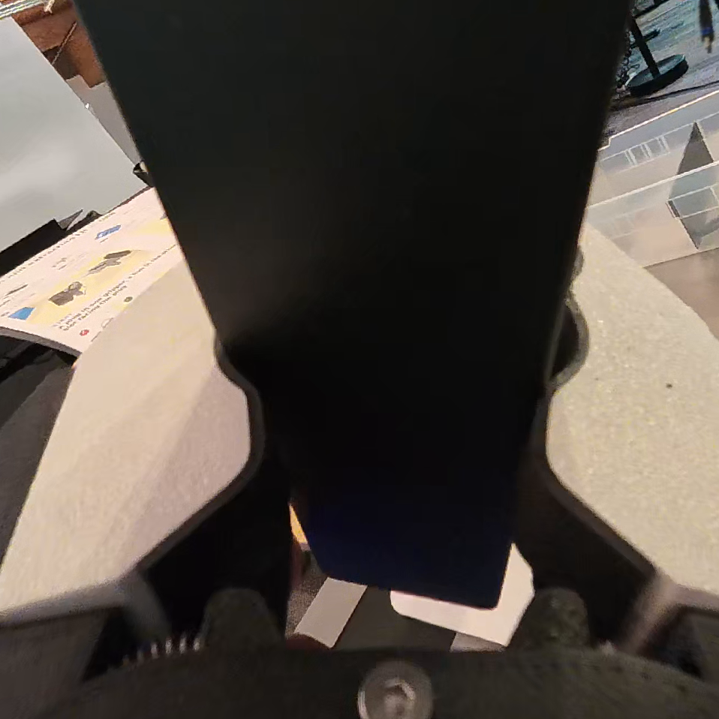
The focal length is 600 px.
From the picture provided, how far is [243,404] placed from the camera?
8.4 centimetres

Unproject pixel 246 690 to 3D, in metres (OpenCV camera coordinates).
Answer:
(-0.009, 0.026, 0.054)

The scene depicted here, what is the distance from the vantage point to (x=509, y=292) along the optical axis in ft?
0.228

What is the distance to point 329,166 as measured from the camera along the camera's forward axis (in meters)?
0.060

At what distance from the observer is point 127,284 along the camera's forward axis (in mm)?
498

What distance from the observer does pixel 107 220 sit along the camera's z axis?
0.641m

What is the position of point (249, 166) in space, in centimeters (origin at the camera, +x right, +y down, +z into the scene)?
(-1.1, -2.1, 6.2)

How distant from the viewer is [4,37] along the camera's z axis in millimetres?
4279

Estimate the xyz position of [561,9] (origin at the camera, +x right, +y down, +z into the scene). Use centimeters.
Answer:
(1.7, -2.9, 4.5)

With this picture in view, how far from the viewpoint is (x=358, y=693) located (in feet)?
0.177

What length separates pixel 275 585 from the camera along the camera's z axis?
14.0cm

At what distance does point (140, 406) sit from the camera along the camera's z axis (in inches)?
3.35
